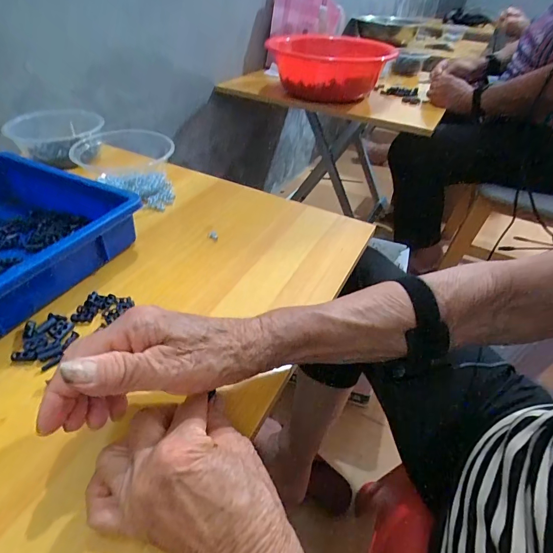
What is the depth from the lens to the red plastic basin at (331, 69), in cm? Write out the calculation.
Opposite edges: (265, 46), (398, 55)
Actual size across the view ≈ 35.5 cm
Size in pixels = sqrt((398 - 265)^2 + (55 - 46)^2) = 133 px
Focal length ≈ 360 px
Distance from the camera = focal length * actual size / size in pixels = 360 * 35.5 / 133 = 96.1 cm
